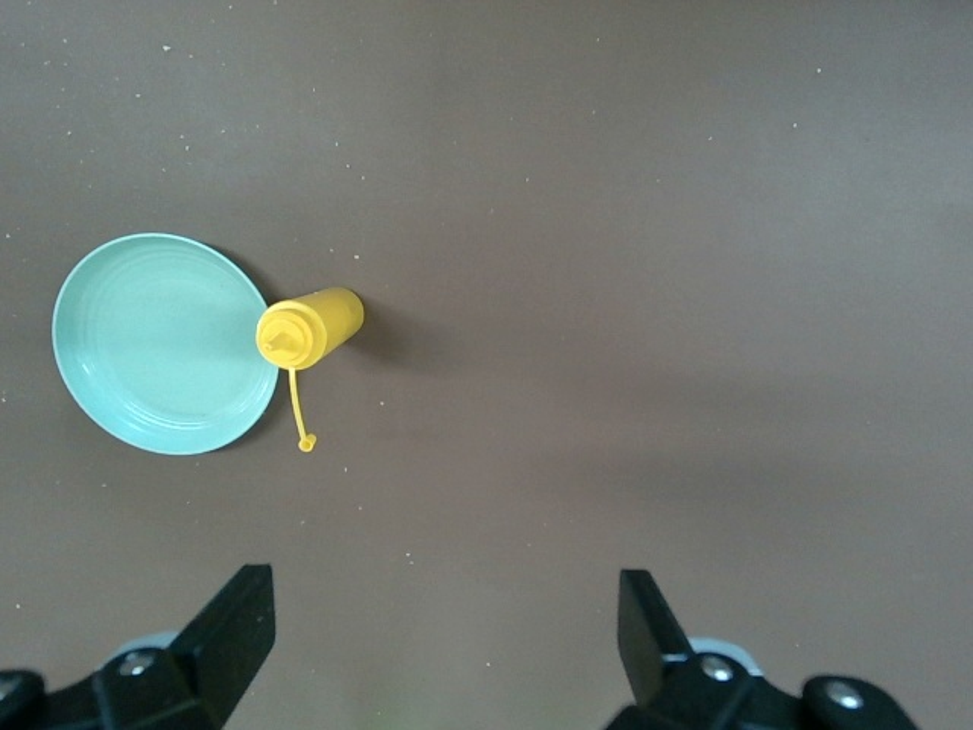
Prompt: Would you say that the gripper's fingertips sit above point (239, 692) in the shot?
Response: yes

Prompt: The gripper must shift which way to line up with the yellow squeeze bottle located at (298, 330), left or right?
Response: left

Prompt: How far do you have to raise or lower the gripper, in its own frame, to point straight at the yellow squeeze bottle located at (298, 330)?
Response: 58 mm up

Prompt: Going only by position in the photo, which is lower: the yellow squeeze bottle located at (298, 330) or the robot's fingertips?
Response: the robot's fingertips

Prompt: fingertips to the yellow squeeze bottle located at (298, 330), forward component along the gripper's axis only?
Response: 234 mm

